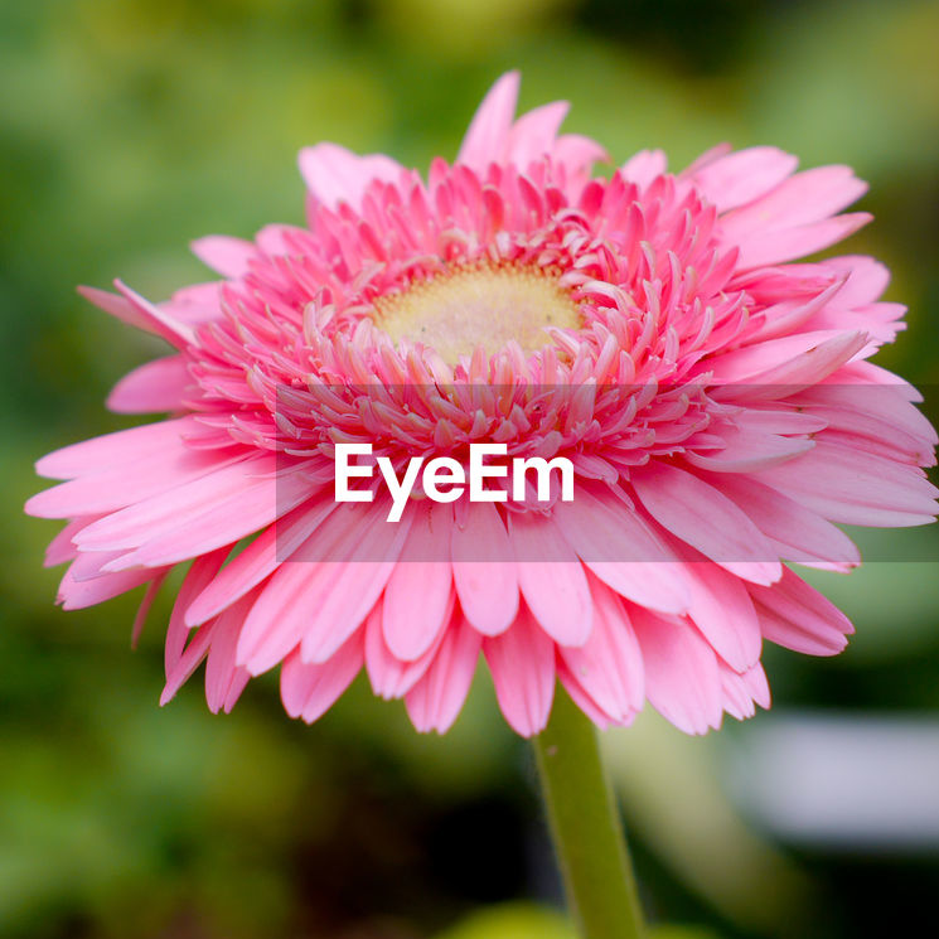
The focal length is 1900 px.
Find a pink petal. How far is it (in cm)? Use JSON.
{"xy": [192, 514], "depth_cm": 19.2}
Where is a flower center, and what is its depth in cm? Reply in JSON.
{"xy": [478, 310], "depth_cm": 22.2}
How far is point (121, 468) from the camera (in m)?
0.21
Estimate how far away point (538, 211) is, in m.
0.22
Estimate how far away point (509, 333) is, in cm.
21.7
